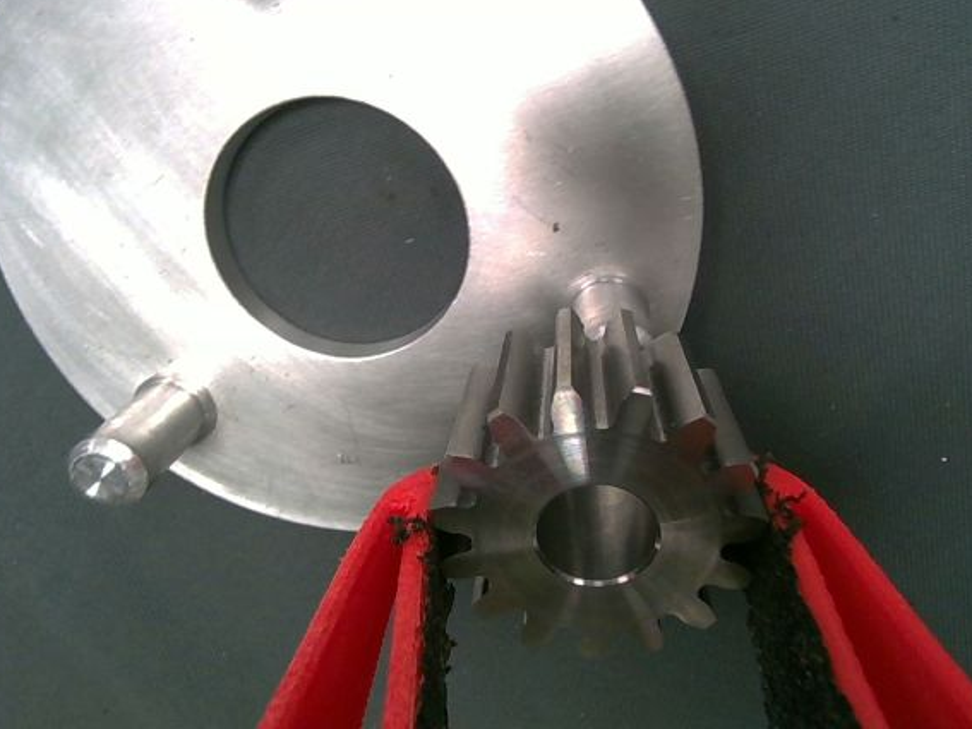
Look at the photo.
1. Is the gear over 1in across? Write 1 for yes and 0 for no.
1
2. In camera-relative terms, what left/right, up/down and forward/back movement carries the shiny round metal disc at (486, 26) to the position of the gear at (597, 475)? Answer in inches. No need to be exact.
right 1, down 3, back 1
